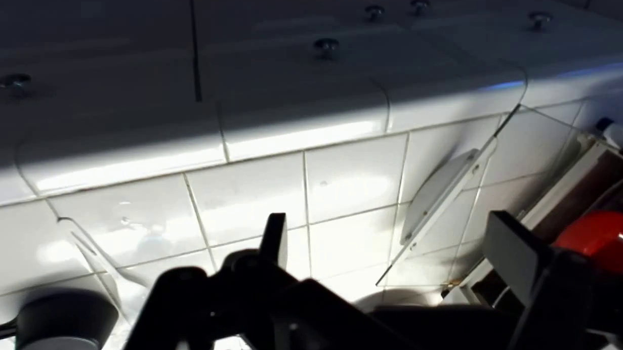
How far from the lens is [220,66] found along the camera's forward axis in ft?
1.451

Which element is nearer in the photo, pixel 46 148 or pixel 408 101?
pixel 46 148

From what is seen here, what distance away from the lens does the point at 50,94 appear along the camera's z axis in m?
0.383

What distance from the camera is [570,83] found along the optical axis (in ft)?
1.312

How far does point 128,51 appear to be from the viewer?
0.488m

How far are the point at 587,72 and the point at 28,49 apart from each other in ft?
2.167

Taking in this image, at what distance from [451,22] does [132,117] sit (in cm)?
44.9

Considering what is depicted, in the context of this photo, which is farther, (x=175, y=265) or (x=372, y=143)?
(x=175, y=265)

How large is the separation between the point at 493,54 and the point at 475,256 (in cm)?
30.2

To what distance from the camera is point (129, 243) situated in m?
0.373

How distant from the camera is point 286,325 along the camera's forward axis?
93mm

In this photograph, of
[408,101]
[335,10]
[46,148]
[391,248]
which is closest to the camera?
[46,148]

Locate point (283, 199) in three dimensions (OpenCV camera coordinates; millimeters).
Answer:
(-29, 26, 390)

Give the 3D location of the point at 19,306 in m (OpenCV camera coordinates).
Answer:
(-0.302, 0.136, 0.390)

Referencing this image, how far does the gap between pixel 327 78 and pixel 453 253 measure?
1.065 feet

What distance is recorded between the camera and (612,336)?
0.113 meters

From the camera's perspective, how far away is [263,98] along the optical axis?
0.350 meters

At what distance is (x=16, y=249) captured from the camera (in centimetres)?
34.4

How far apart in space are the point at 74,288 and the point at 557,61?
0.566 metres

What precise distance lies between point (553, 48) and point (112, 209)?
51.2 cm

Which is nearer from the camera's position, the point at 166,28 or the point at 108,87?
the point at 108,87

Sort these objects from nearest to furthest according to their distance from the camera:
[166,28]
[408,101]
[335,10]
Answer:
[408,101]
[166,28]
[335,10]

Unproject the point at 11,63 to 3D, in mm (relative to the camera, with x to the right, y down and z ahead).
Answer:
(-349, -130, 442)
